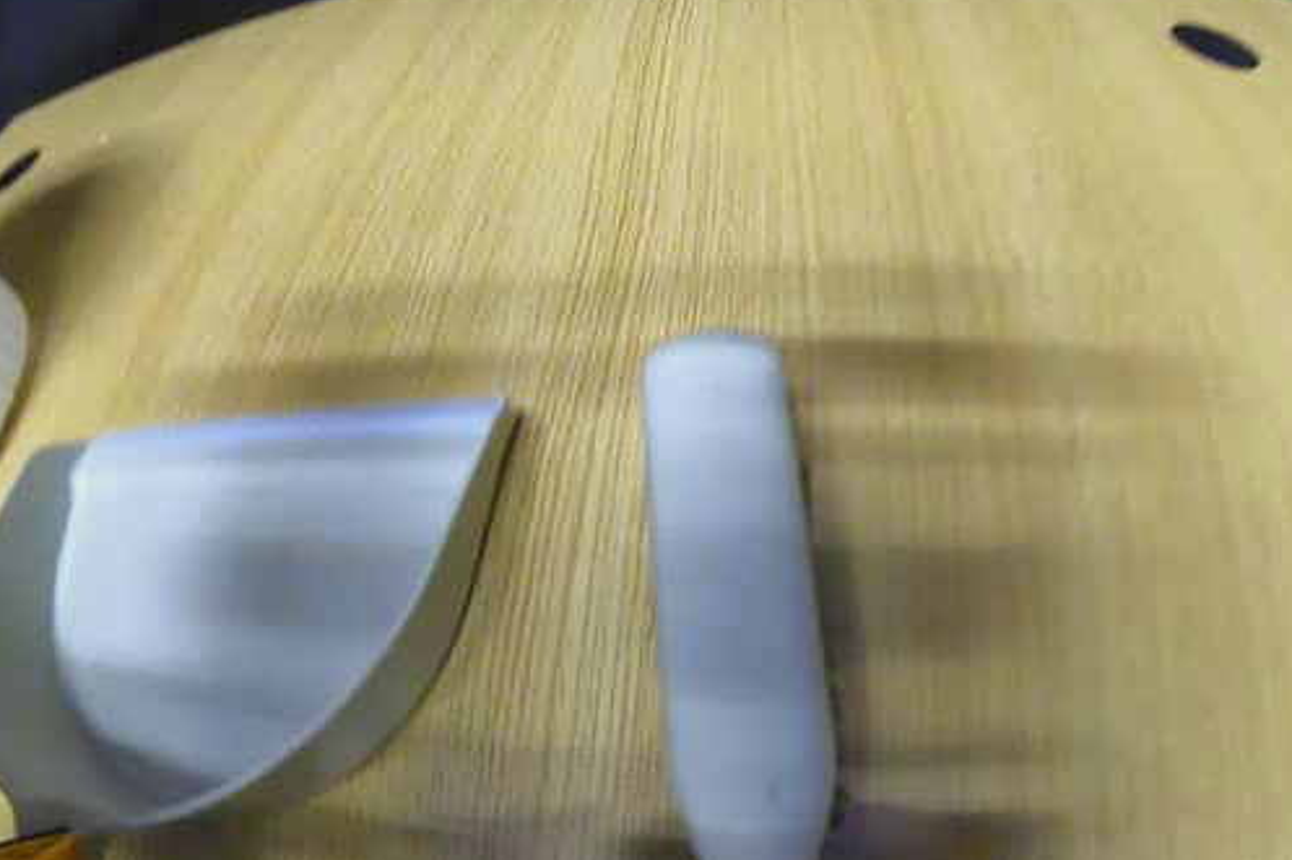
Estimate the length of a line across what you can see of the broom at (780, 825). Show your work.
Actual size ~ 3.0 cm
Edge pixels: (686, 833), (834, 822)
Apparent size = sqrt((834 - 686)**2 + (833 - 822)**2) = 148 px
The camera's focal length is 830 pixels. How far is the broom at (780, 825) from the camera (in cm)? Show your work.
Distance = focal length * actual size / apparent size = 830 * 3.0 / 148 = 16.8 cm
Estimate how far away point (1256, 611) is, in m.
0.198
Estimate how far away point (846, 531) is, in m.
0.222
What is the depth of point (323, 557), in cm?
23.3
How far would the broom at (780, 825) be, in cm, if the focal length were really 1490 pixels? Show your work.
Distance = focal length * actual size / apparent size = 1490 * 3.0 / 148 = 30.2 cm
